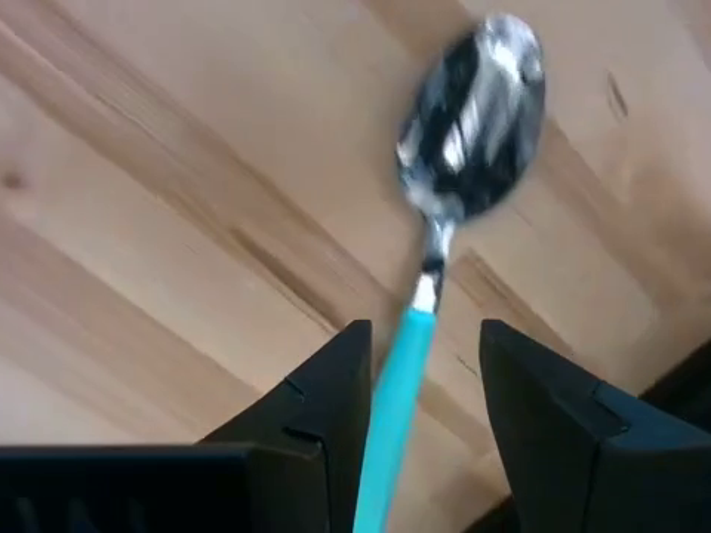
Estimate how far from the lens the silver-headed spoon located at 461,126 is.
Close to 12.9 cm.
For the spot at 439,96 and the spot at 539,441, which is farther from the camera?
It would be the spot at 439,96.
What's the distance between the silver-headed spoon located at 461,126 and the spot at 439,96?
Around 1.0 cm.
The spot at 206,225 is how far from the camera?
I'd estimate 14.9 cm.
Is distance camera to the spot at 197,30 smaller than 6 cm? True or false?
False.
